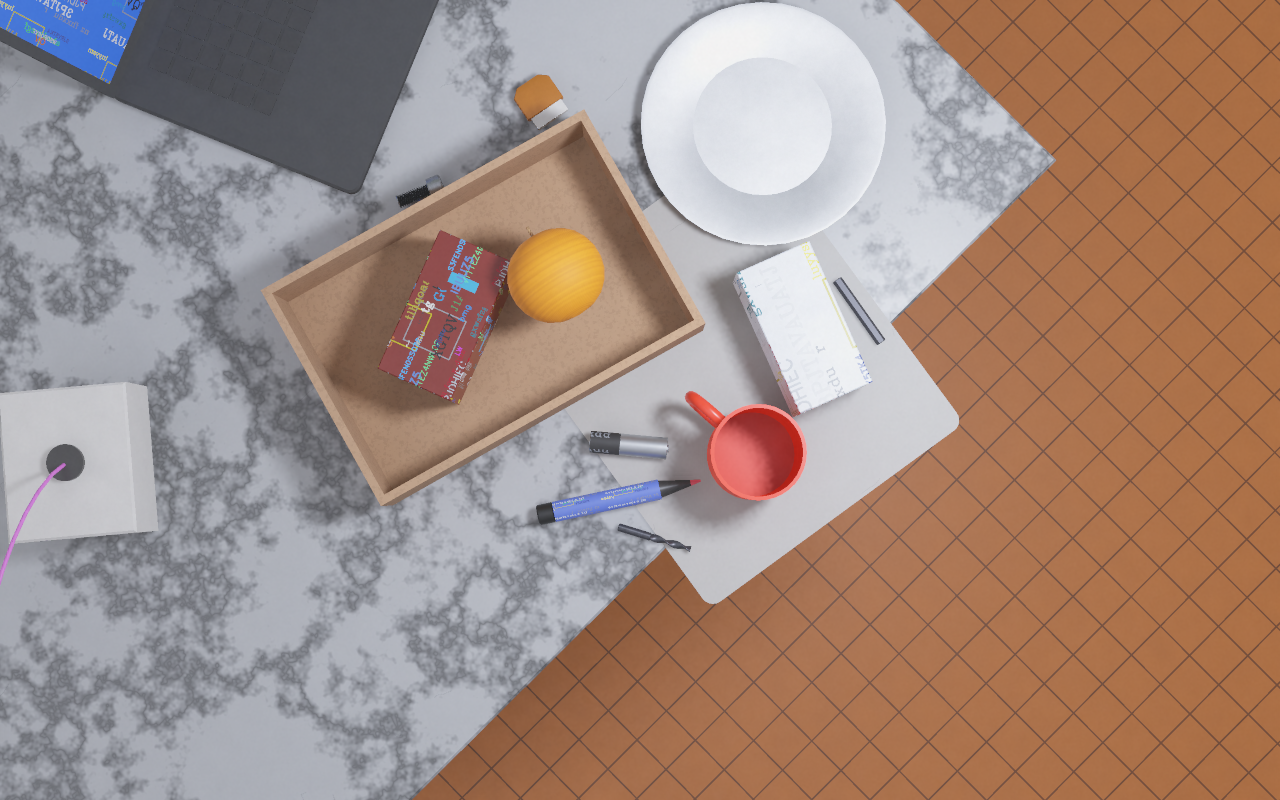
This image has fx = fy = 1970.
Pixel column 747, row 182 and the bolt at column 421, row 191 are 28 centimeters apart.
In the real scene, pixel column 386, row 425 and the battery at column 628, row 445 are separated by 21 centimeters, point to point.
By my estimate, pixel column 386, row 425 is 165 centimeters from the camera.
From the viewpoint of this photo, the bolt at column 421, row 191 is 165 centimeters away.
From where the picture was taken, the battery at column 628, row 445 is about 164 centimeters away.
Pixel column 416, row 23 and pixel column 730, row 223 sit about 32 centimeters from each other.
